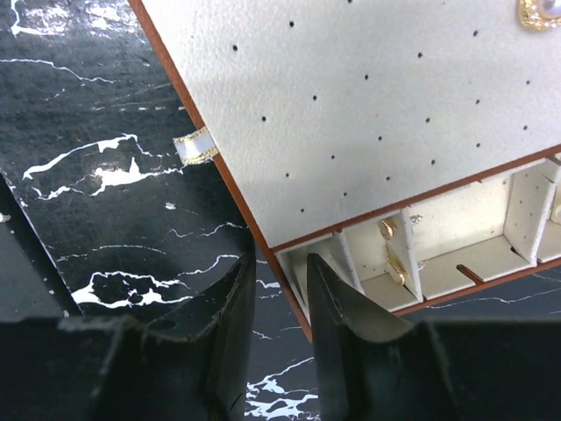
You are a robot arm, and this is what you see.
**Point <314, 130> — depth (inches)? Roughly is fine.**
4

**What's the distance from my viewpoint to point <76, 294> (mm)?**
155

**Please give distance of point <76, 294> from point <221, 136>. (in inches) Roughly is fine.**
5

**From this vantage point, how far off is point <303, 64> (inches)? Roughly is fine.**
3

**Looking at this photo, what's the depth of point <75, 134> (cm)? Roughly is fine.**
11

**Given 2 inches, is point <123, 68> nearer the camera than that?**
no

